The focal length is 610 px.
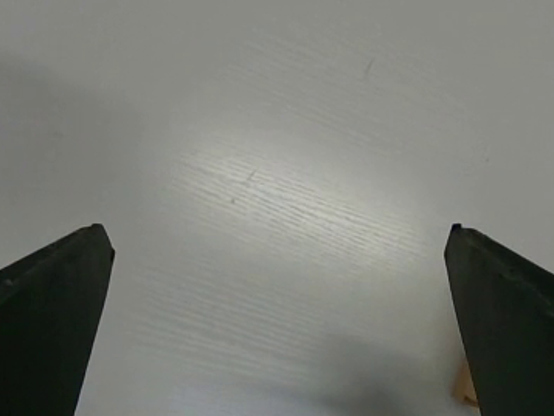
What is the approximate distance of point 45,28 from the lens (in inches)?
14.00

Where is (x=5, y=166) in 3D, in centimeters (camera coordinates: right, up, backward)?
(-15.9, 2.5, -36.1)

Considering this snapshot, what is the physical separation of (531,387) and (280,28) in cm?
34.0

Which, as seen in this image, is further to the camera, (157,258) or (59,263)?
(157,258)

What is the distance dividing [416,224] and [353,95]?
109 millimetres

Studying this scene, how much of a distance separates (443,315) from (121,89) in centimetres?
29.0

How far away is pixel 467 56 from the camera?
445 millimetres

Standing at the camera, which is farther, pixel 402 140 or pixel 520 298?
pixel 402 140

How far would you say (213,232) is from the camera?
405 millimetres

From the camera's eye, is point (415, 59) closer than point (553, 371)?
No

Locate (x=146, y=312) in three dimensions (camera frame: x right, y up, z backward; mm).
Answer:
(-83, -67, -400)

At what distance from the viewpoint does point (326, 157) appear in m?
0.423

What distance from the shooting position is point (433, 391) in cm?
47.9

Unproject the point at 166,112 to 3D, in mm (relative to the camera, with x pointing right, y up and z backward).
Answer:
(-70, 61, -385)

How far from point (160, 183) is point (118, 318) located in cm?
8.9

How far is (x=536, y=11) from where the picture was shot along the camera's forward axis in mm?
458

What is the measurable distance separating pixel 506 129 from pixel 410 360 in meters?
0.194

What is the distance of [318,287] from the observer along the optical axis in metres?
0.436

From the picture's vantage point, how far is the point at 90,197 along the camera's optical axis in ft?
1.242

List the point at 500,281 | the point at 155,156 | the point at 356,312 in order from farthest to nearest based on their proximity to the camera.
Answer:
the point at 356,312, the point at 155,156, the point at 500,281

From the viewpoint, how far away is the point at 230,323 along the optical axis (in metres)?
0.419

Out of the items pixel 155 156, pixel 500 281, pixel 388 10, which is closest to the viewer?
pixel 500 281

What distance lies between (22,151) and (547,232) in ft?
1.304
